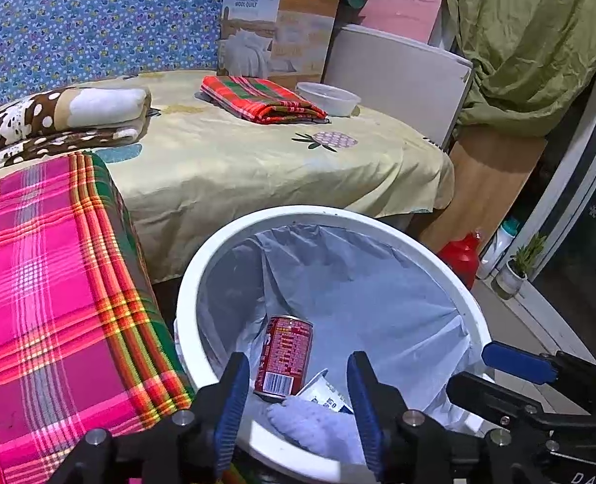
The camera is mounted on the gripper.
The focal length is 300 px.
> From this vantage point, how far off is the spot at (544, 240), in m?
0.821 meters
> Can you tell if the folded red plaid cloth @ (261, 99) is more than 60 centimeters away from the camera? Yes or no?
Yes
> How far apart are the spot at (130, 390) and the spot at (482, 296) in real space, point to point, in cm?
108.2 centimeters
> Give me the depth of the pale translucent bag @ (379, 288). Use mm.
305 millimeters
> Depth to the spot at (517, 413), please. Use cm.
9.2 centimeters
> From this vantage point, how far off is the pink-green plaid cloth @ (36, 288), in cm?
15.3 centimeters
